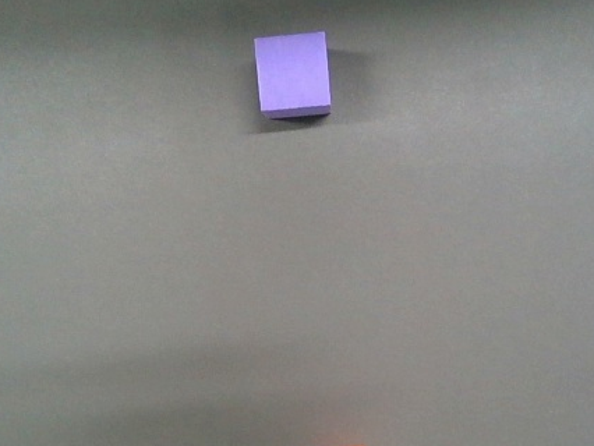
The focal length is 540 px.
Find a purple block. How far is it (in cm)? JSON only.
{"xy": [293, 63], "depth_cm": 46.4}
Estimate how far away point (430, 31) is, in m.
0.506
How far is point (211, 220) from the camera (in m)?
0.547
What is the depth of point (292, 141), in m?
0.529
